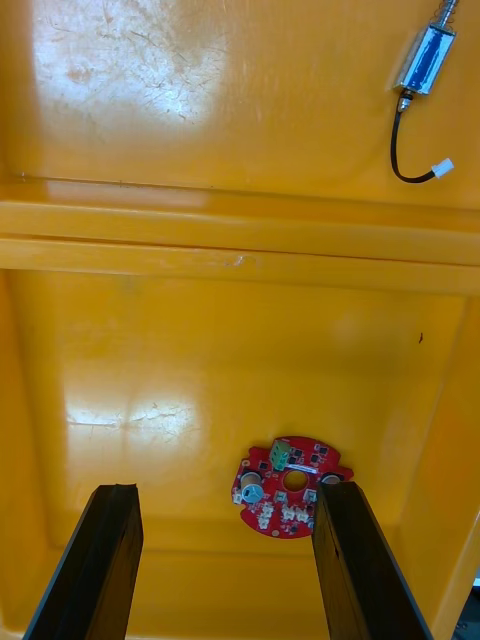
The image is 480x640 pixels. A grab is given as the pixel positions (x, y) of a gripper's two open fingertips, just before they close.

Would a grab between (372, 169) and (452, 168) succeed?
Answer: Yes

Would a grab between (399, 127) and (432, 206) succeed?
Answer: Yes

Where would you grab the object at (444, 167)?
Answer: [[382, 162], [444, 157]]

